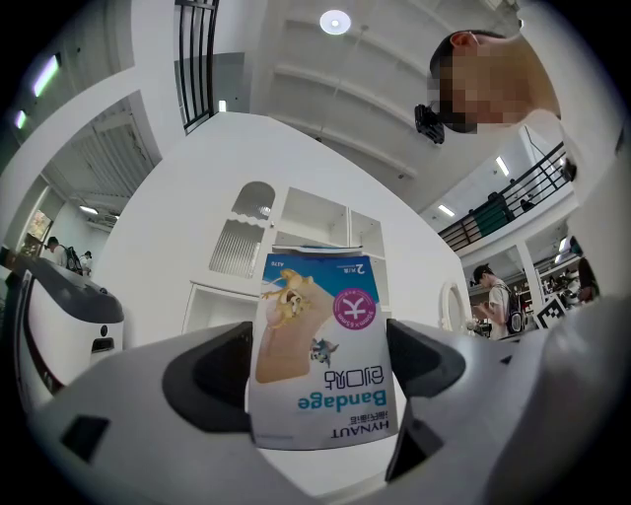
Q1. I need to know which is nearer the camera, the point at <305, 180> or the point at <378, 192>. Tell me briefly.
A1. The point at <305, 180> is closest.

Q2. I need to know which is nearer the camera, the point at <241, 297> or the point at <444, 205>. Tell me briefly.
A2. The point at <241, 297> is closest.

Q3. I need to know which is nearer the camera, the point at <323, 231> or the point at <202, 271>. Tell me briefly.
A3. The point at <202, 271> is closest.

